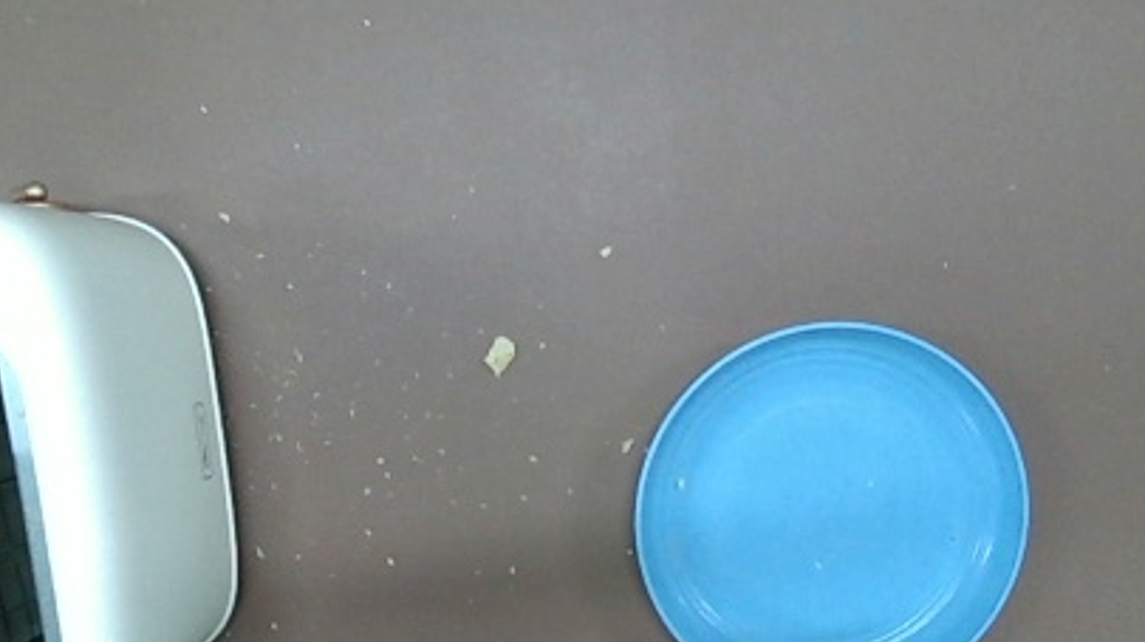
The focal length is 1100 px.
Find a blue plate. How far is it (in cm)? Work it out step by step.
Location: (829, 524)
Opposite edges: (637, 514), (1027, 514)
Span in the image = 1027 - 637 = 390 px
Physical span ~ 19.7 cm
Depth = focal length * physical span / span in the image = 1100 * 19.7 / 390 = 55.6 cm
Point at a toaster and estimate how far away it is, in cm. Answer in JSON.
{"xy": [32, 335], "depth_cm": 41.0}
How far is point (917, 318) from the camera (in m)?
0.559
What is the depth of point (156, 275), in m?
0.508
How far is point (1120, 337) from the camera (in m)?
0.558
